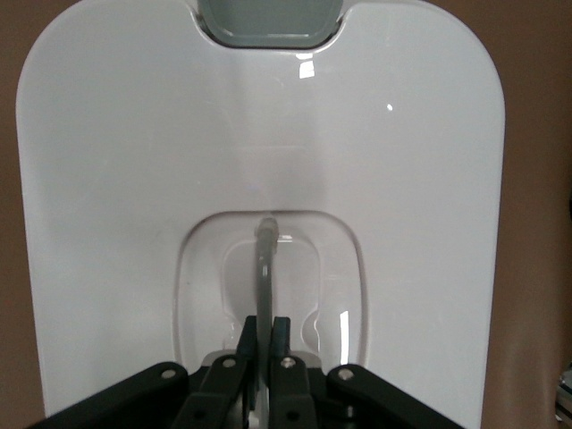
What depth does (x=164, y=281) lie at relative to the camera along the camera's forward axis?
6.67 inches

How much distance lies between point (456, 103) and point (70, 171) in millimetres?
183

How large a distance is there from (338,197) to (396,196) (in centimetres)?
2.8

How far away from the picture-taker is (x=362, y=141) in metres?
0.16

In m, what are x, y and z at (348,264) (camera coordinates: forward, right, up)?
(0.171, 0.029, -0.023)

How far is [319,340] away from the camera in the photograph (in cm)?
17.2

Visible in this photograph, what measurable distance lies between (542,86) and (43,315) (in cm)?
45.0

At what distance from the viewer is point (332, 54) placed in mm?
156

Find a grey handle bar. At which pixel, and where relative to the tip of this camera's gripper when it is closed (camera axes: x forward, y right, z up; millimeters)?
(264, 276), offset (-6, -1, 36)

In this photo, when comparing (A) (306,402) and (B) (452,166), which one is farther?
(B) (452,166)

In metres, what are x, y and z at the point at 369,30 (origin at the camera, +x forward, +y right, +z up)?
(0.155, 0.036, 0.085)

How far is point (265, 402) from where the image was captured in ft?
0.47

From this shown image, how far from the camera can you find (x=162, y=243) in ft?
0.55

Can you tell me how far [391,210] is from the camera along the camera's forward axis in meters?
0.17

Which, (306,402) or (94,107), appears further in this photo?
(94,107)

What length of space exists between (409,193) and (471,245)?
0.04m

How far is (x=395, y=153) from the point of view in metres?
0.16
